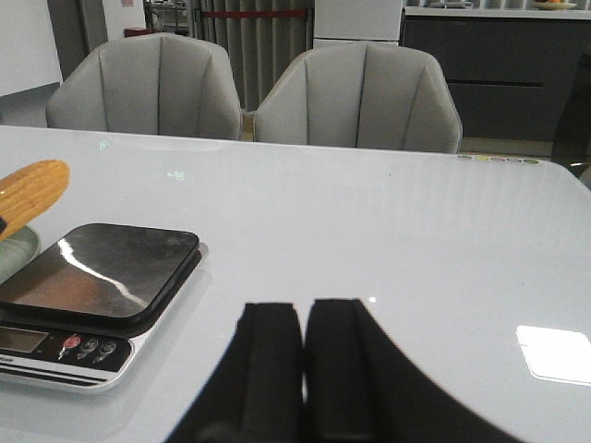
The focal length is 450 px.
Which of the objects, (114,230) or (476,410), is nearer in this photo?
(476,410)

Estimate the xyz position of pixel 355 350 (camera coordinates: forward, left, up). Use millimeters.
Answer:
(92, -13, -28)

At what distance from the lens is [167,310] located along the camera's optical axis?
1.261ft

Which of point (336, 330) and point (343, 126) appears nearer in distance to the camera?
point (336, 330)

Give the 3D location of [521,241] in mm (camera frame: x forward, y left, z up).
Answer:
(547, -273, -37)

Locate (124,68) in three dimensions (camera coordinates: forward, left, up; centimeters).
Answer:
(118.9, 43.7, 36.9)

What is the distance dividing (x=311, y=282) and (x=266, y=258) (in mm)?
66

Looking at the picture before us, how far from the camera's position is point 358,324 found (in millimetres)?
100

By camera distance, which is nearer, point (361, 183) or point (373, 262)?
point (373, 262)

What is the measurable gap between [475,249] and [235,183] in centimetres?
35.9

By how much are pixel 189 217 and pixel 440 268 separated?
0.32 meters

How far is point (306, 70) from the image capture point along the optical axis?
1.13 metres

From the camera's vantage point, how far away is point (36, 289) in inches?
15.00

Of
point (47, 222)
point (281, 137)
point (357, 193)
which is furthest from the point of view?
point (281, 137)

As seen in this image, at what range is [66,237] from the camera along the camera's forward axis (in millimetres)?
458

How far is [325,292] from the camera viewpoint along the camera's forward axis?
0.45 metres

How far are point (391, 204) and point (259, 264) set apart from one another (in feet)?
0.78

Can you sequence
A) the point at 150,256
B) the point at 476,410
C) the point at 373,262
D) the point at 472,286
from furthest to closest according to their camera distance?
the point at 373,262 > the point at 472,286 > the point at 150,256 > the point at 476,410

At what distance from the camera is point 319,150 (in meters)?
0.85

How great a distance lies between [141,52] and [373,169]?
0.77 m

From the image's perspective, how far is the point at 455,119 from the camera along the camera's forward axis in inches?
38.63

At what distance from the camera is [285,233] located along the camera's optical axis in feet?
1.82

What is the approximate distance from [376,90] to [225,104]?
369mm
